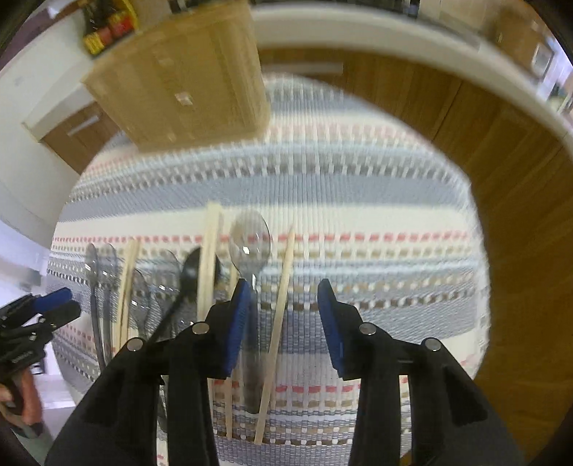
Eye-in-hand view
The distance between the lens and the surface at x=346, y=353 is 7.0 cm.
Measured from the camera, the surface at x=286, y=157 sits behind the surface at x=305, y=257 by 3.5 cm.
The z-distance from the camera to the surface at x=266, y=368 is 15.1 cm.
The z-distance from the camera to the surface at x=231, y=354 is 7.4 cm.
When the surface at x=207, y=304 and the surface at x=193, y=115 are compared by distance to the camera, the closer is the surface at x=207, y=304.
Between the surface at x=207, y=304 and the surface at x=193, y=115, the distance is 18.0 cm.
The surface at x=346, y=353 and the surface at x=286, y=157 are 18.8 cm apart.
